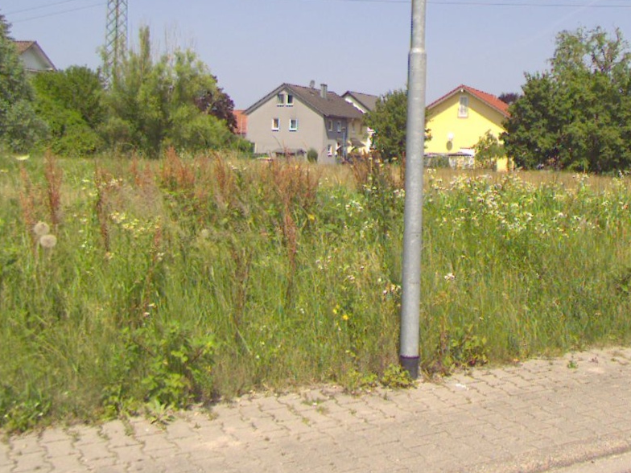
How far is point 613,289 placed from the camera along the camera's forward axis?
6291 millimetres

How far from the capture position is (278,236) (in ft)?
21.4

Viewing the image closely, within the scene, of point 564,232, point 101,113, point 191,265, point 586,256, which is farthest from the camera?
point 101,113

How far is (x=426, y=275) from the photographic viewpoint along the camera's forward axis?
6046 millimetres

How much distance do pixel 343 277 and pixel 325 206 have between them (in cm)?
175

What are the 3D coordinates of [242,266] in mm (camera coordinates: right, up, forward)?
(-460, -178, 5143)

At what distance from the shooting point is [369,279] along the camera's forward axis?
581 cm

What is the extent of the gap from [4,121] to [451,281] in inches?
1583

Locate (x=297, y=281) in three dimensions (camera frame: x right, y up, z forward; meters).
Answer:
(-0.13, -0.31, 6.06)

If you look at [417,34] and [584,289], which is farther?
[584,289]

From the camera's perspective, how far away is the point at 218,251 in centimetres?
560

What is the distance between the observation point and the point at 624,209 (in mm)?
8490

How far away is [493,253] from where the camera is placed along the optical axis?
264 inches

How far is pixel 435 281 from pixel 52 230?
284 centimetres

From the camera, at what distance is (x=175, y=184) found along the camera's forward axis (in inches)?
261

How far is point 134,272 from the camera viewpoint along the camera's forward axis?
5.09 m

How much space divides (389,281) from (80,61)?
65164mm

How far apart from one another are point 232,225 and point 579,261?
9.56ft

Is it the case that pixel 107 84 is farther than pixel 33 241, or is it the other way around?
pixel 107 84

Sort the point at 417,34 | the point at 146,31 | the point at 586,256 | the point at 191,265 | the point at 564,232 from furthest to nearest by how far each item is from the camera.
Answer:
the point at 146,31 → the point at 564,232 → the point at 586,256 → the point at 191,265 → the point at 417,34

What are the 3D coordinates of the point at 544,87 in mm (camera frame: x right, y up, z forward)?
(18543, 11567, 62505)

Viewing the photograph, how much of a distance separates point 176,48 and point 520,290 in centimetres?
5462

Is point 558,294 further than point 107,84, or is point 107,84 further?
point 107,84
